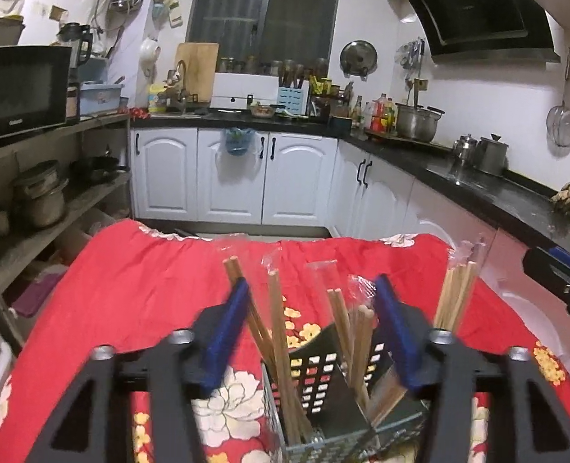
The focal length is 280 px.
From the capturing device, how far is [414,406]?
17.0cm

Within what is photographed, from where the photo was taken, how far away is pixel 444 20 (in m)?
0.970

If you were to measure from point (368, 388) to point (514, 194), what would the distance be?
29.83 inches

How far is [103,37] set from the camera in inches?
46.43

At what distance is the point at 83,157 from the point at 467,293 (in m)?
1.881

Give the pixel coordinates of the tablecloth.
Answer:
(127,291)

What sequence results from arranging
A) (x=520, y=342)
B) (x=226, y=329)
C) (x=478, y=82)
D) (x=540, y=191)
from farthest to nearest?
(x=478, y=82) > (x=540, y=191) > (x=520, y=342) > (x=226, y=329)

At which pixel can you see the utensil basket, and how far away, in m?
(330, 448), 0.148 m

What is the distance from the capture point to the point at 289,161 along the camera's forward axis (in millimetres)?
1586

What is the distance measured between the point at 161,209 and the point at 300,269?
142.0 centimetres

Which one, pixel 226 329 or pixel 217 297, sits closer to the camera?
pixel 226 329

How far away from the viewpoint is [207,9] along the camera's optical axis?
65.36 inches

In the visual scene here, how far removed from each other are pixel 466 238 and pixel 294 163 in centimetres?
116.3

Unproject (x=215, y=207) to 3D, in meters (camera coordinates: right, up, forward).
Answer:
(-0.430, 0.146, 1.678)

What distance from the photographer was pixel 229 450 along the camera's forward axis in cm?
20.1

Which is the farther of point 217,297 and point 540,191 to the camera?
point 540,191

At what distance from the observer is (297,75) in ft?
6.116

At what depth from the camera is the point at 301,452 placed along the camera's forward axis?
0.138 meters

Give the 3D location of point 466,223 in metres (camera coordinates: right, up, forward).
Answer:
(0.449, 0.015, 0.585)
